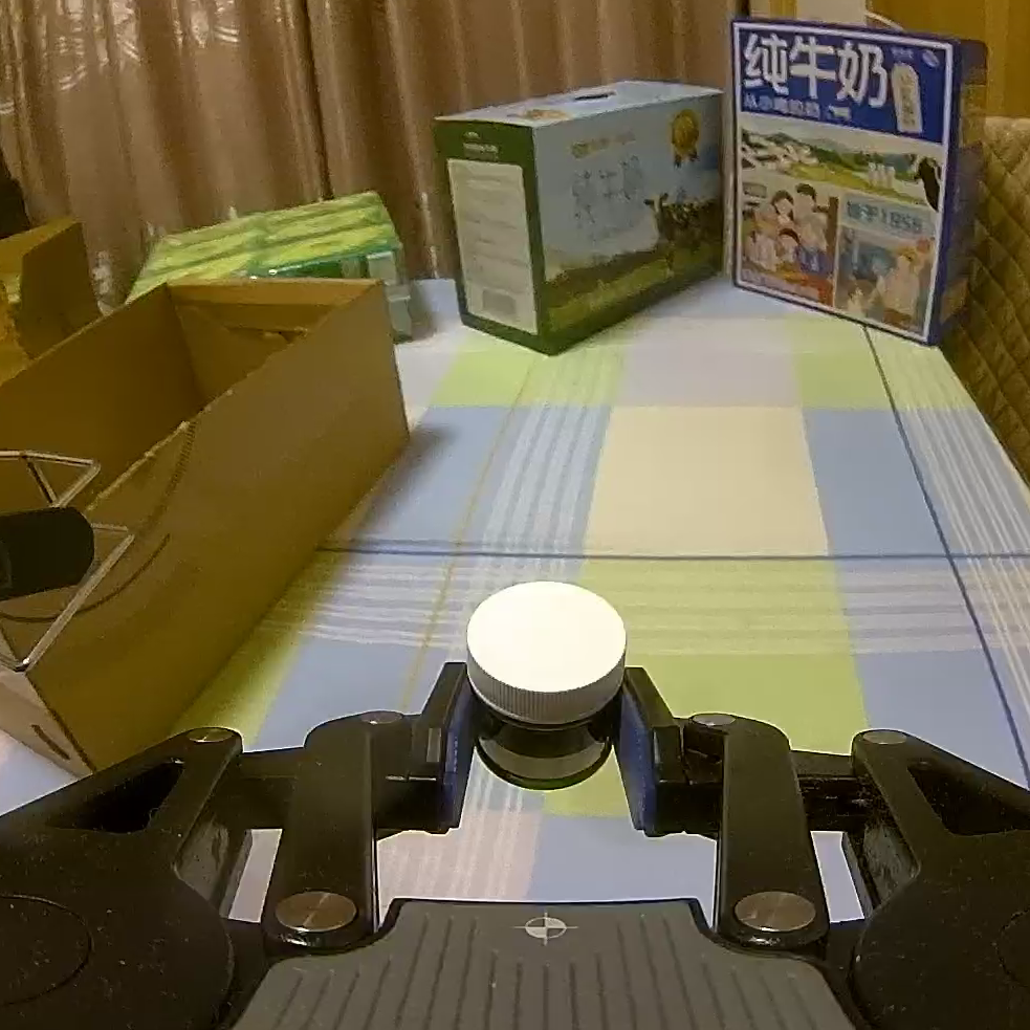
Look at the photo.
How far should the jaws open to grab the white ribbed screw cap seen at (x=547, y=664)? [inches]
approx. 1.0 in

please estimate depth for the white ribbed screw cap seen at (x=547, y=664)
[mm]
approx. 126 mm

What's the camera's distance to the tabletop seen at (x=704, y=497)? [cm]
approx. 49.4 cm

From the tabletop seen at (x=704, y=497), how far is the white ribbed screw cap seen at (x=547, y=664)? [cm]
approx. 38.3 cm

